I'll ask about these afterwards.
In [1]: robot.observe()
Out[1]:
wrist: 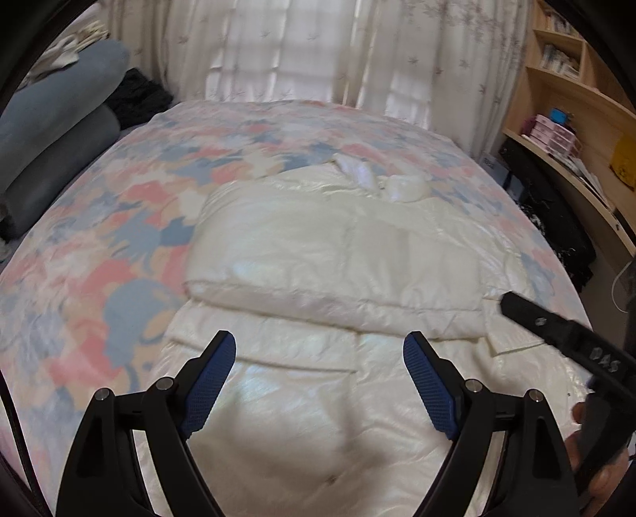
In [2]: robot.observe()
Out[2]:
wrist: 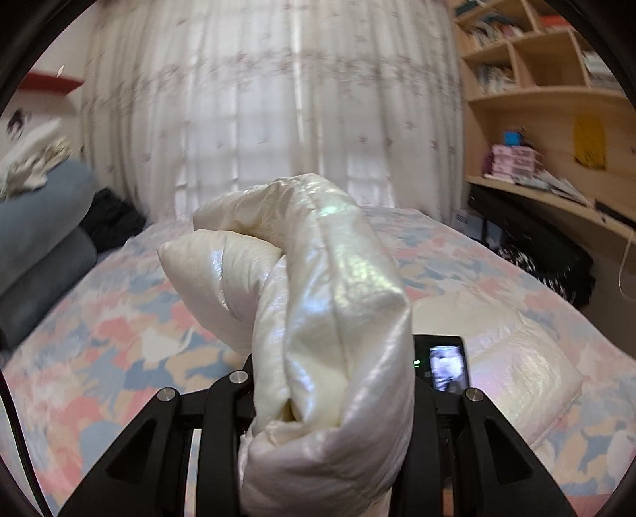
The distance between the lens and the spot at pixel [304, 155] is 1195 mm.
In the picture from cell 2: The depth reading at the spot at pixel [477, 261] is 635 mm.
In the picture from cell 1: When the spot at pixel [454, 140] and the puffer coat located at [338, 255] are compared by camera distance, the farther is the spot at pixel [454, 140].
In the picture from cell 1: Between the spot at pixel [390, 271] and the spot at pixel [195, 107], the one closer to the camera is the spot at pixel [390, 271].
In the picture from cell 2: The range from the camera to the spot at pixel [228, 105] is 1010 mm.
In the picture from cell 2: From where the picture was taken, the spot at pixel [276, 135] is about 1127 mm away.
